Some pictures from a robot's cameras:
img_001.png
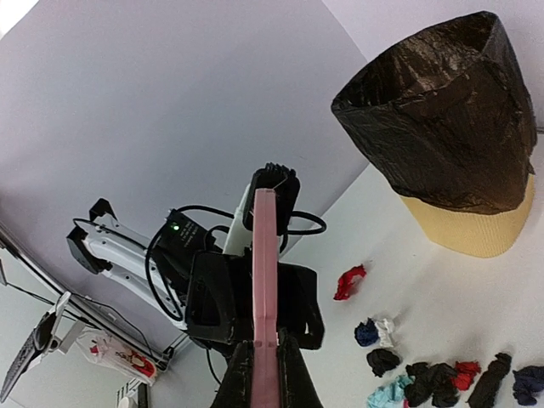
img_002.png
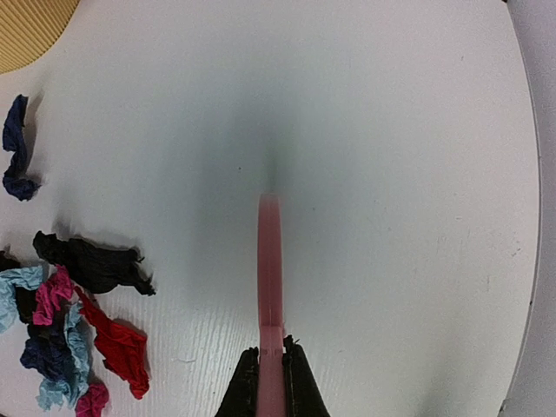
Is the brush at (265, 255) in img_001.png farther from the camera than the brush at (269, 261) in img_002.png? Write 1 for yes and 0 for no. 0
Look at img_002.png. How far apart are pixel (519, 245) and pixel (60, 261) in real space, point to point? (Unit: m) about 0.463 m
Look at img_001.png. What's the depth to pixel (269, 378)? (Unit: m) about 0.072 m
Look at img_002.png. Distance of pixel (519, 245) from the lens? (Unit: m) about 0.263 m
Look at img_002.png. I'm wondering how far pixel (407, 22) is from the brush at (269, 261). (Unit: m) about 0.304 m
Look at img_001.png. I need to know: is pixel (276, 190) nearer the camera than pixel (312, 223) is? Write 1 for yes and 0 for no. 1
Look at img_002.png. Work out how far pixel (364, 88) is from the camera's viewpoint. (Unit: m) about 0.256 m
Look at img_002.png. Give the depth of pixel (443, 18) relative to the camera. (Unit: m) about 0.284 m
